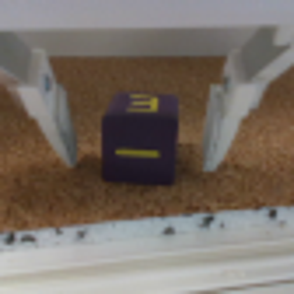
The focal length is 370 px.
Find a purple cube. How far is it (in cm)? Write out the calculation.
Location: (141, 141)
Endpoints: (103, 138), (176, 138)
Size in pixels = 176 - 103 = 73 px
Actual size: about 3.4 cm
Depth = focal length * actual size / size in pixels = 370 * 3.4 / 73 = 17.2 cm
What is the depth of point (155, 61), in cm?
41.9
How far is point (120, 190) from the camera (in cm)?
17.2
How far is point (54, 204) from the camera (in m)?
0.160
